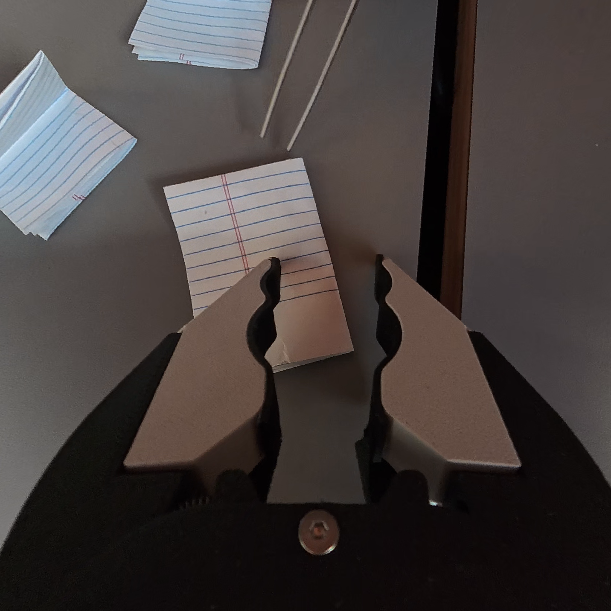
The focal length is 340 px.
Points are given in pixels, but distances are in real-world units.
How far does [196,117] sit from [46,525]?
0.170 metres

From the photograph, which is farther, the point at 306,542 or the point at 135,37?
the point at 135,37

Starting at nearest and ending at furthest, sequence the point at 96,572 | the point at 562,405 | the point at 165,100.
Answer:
1. the point at 96,572
2. the point at 562,405
3. the point at 165,100

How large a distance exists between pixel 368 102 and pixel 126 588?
190mm

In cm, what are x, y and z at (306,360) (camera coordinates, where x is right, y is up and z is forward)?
(0.1, -2.3, 14.8)

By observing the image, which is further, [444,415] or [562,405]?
[562,405]

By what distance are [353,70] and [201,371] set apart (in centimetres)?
16.7

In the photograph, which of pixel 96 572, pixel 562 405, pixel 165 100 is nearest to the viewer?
pixel 96 572

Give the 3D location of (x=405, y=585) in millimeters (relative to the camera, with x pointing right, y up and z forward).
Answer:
(13, -36, 46)

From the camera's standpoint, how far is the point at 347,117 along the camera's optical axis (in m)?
0.166

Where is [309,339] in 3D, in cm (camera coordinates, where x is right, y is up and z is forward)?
(0.2, -1.4, 14.9)

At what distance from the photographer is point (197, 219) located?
0.534 feet

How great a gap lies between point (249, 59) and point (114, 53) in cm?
7.0

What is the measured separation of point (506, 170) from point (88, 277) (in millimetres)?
201

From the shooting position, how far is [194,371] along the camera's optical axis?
8.5 centimetres

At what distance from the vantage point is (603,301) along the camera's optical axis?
14.3cm

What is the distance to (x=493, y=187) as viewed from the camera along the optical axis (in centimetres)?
15.4

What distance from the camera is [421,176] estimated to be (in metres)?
0.158

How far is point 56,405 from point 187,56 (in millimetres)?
175

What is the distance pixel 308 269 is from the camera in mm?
155

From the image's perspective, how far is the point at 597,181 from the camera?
0.151 metres

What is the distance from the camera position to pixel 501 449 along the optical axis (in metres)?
0.063
